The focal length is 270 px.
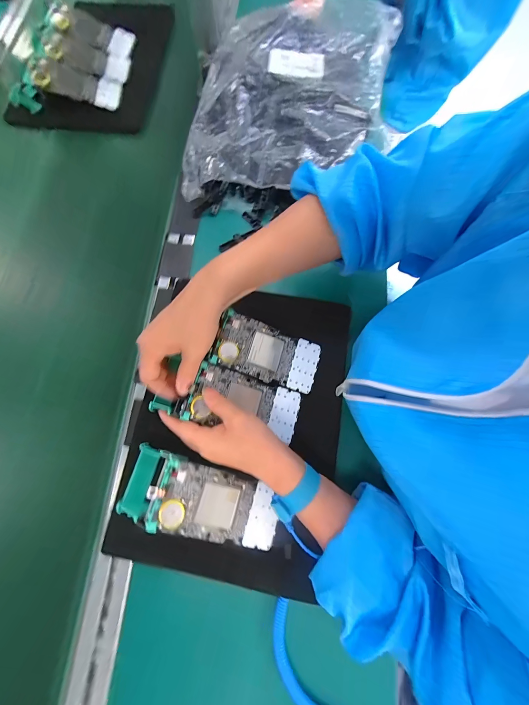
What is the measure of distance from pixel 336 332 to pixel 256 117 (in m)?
0.342

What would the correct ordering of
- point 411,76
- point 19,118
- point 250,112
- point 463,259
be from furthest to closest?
point 411,76, point 19,118, point 250,112, point 463,259

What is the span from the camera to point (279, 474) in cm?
26.8

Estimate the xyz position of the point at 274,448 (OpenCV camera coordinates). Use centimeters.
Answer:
(1.0, 9.7, 27.7)

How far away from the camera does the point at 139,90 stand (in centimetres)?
53.9

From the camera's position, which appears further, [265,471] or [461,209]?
[265,471]

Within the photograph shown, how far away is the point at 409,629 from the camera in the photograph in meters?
0.231

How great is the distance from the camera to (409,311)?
0.792ft

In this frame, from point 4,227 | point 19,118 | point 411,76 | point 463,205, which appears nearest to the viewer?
point 463,205

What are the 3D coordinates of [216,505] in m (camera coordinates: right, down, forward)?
(-0.051, 0.162, 0.292)

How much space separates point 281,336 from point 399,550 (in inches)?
9.77

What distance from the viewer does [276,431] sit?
337 mm

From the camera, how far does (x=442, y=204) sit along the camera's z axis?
0.223 metres

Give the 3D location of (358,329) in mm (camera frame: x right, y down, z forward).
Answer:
(140, -34, 409)

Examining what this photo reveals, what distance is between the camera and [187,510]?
284 millimetres

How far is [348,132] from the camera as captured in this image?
15.17 inches

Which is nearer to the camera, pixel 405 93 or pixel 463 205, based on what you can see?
pixel 463 205

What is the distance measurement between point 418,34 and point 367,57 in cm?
36.7

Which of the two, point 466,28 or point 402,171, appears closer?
point 402,171

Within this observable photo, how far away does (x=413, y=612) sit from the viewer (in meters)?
0.235

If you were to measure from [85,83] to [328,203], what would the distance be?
0.554 meters

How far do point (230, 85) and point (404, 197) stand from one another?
14.19 inches
